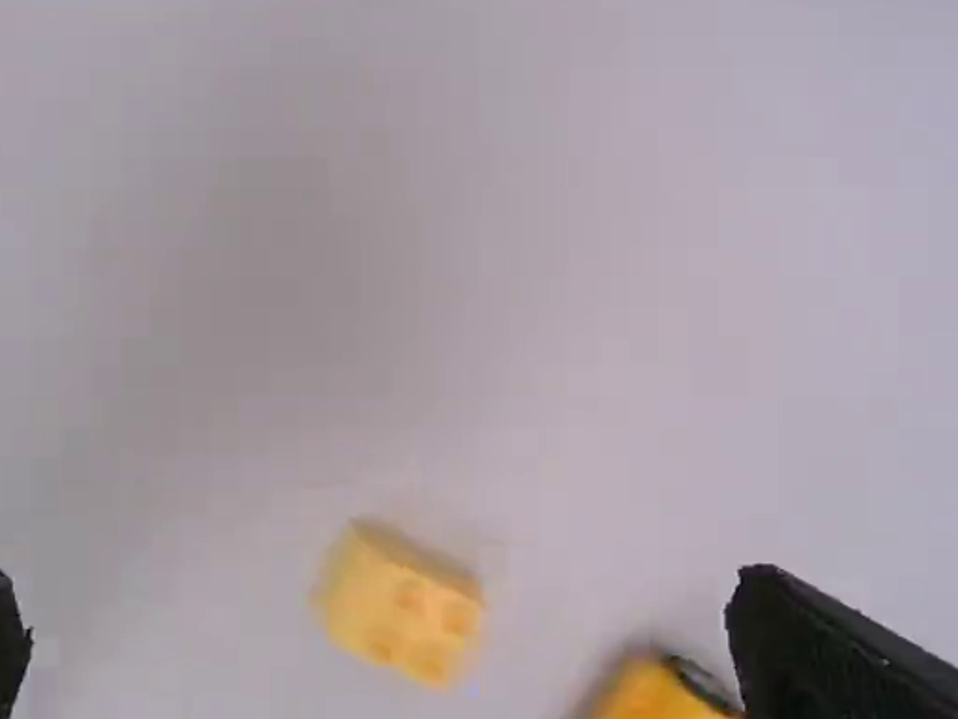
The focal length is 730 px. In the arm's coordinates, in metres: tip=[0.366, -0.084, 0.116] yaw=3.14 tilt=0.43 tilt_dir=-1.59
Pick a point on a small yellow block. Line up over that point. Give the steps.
Small yellow block: at (399, 607)
Where the gripper would land: (374, 438)
Offset right in the picture ≈ 0.007 m
Offset up in the picture ≈ -0.050 m
Picture right, in the arm's axes = (cos(yaw), sin(yaw)) = (cos(3.14), sin(3.14)) = (-1.000, 0.002)
Picture up, in the arm's axes = (-sin(yaw), cos(yaw)) = (-0.002, -1.000)
Move = offset right * picture right + offset up * picture up = 0.007 * (-1.000, 0.002) + (-0.050) * (-0.002, -1.000) = (-0.007, 0.050) m
Goal = tip + move = (0.366, -0.084) + (-0.007, 0.050) = (0.359, -0.034) m
Distance to move = sqrt((-0.007)^2 + 0.050^2) = 0.050 m
Lined up before moving (within 0.02 m)? 0.050 >= 0.02, so no
